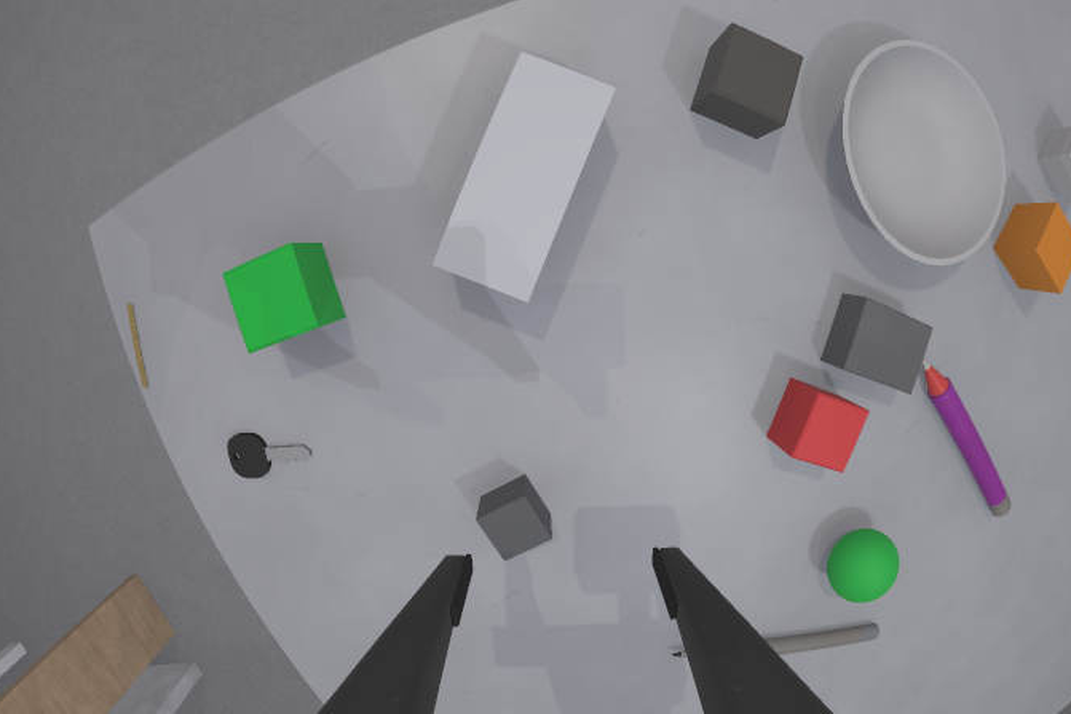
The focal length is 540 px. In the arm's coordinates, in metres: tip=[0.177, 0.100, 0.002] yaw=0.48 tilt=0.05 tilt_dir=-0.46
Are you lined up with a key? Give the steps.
Key: pixel (260, 454)
Where the gripper would land: (553, 455)
Offset right in the image: about -0.140 m
Offset up in the image: about 0.003 m
Image right, in the arm's axes = (cos(yaw), sin(yaw)) = (cos(0.48), sin(0.48)) = (0.887, 0.462)
Image up, in the arm's axes = (-sin(yaw), cos(yaw)) = (-0.462, 0.887)
Move = offset right * image right + offset up * image up = -0.140 * (0.887, 0.462) + 0.003 * (-0.462, 0.887) = (-0.126, -0.062) m
Target = tip + move = (0.177, 0.100) + (-0.126, -0.062) = (0.051, 0.038) m
Distance to move = sqrt((-0.126)^2 + (-0.062)^2) = 0.140 m
Lined up (within 0.02 m)? 0.140 >= 0.02, so no
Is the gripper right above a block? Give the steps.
Block: pixel (514, 518)
Where the gripper would land: (553, 455)
Offset right in the image: about -0.017 m
Offset up in the image: about -0.018 m
Image right, in the arm's axes = (cos(yaw), sin(yaw)) = (cos(0.48), sin(0.48)) = (0.887, 0.462)
Image up, in the arm's axes = (-sin(yaw), cos(yaw)) = (-0.462, 0.887)
Move = offset right * image right + offset up * image up = -0.017 * (0.887, 0.462) + (-0.018) * (-0.462, 0.887) = (-0.007, -0.024) m
Target = tip + move = (0.177, 0.100) + (-0.007, -0.024) = (0.170, 0.076) m
Distance to move = sqrt((-0.007)^2 + (-0.024)^2) = 0.025 m
Lined up (within 0.02 m)? 0.025 >= 0.02, so no
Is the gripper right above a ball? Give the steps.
Ball: pixel (862, 566)
Where the gripper would land: (553, 455)
Offset right in the image: about 0.147 m
Offset up in the image: about -0.060 m
Image right, in the arm's axes = (cos(yaw), sin(yaw)) = (cos(0.48), sin(0.48)) = (0.887, 0.462)
Image up, in the arm's axes = (-sin(yaw), cos(yaw)) = (-0.462, 0.887)
Move = offset right * image right + offset up * image up = 0.147 * (0.887, 0.462) + (-0.060) * (-0.462, 0.887) = (0.158, 0.015) m
Target = tip + move = (0.177, 0.100) + (0.158, 0.015) = (0.335, 0.115) m
Distance to move = sqrt(0.158^2 + 0.015^2) = 0.159 m
Lined up (within 0.02 m)? 0.159 >= 0.02, so no
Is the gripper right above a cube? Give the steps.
Cube: pixel (747, 82)
Where the gripper would land: (553, 455)
Offset right in the image: about 0.079 m
Offset up in the image: about 0.155 m
Image right, in the arm's axes = (cos(yaw), sin(yaw)) = (cos(0.48), sin(0.48)) = (0.887, 0.462)
Image up, in the arm's axes = (-sin(yaw), cos(yaw)) = (-0.462, 0.887)
Move = offset right * image right + offset up * image up = 0.079 * (0.887, 0.462) + 0.155 * (-0.462, 0.887) = (-0.002, 0.174) m
Target = tip + move = (0.177, 0.100) + (-0.002, 0.174) = (0.175, 0.274) m
Distance to move = sqrt((-0.002)^2 + 0.174^2) = 0.174 m
Lined up (within 0.02 m)? 0.174 >= 0.02, so no
